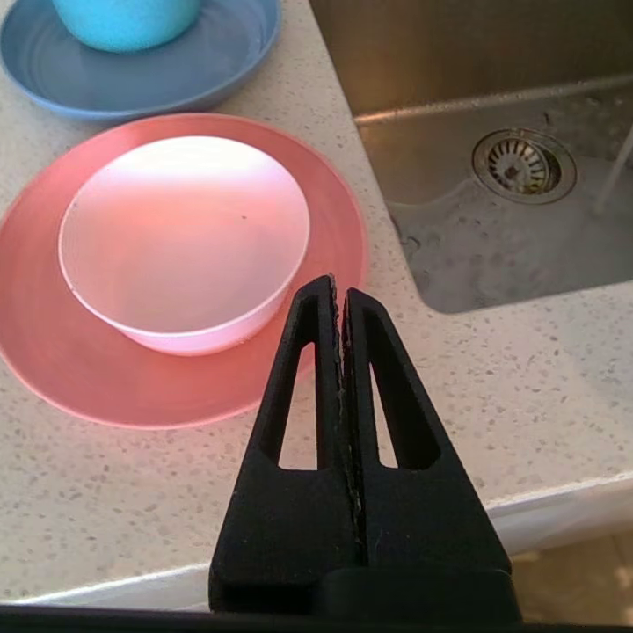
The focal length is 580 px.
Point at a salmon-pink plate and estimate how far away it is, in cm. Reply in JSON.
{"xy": [125, 385], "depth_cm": 28.4}
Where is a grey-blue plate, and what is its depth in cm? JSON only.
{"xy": [98, 86], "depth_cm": 40.2}
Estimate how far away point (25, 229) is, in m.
0.32
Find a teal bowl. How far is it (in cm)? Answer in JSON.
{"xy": [113, 25], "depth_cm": 38.9}
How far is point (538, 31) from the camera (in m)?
0.65
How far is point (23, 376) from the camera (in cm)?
27.8
